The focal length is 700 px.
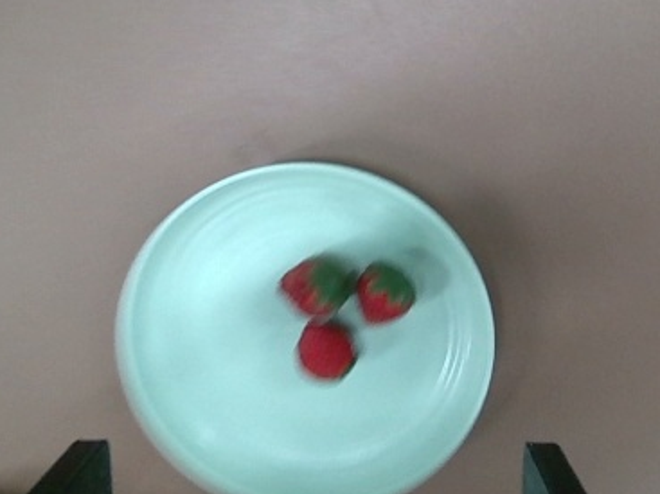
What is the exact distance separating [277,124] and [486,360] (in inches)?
6.55

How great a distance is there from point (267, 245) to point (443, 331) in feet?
0.350

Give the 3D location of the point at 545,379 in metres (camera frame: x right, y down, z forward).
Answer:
(0.122, 0.075, 0.394)

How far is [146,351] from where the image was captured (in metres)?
0.389

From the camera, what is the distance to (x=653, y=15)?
0.338 meters

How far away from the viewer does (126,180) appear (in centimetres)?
38.3

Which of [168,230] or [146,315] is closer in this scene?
[168,230]

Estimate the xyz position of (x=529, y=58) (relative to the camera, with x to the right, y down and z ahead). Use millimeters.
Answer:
(103, -98, 349)

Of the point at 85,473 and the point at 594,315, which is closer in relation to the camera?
the point at 85,473

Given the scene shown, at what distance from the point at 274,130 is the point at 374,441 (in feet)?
0.599

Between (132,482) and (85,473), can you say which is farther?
(132,482)

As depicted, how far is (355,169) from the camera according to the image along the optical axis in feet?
1.135

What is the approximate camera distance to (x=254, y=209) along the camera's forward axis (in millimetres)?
374

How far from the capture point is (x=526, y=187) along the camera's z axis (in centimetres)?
36.6

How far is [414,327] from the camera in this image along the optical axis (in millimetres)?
385

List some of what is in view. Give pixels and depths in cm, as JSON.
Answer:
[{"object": "plate", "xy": [195, 403], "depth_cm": 40.1}]

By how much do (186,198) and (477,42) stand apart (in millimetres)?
176

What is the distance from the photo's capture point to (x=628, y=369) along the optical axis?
1.274 ft
